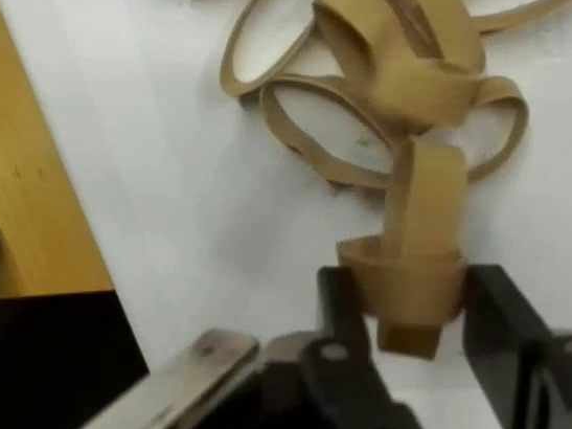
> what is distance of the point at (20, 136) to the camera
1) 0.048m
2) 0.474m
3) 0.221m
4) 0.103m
2
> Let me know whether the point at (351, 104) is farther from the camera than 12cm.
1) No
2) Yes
2
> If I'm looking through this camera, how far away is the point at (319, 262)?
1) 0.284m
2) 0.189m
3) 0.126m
1
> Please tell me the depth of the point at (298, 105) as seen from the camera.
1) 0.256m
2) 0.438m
1
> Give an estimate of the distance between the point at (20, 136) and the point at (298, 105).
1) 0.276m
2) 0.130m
1
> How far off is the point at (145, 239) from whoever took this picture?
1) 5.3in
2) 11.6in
2
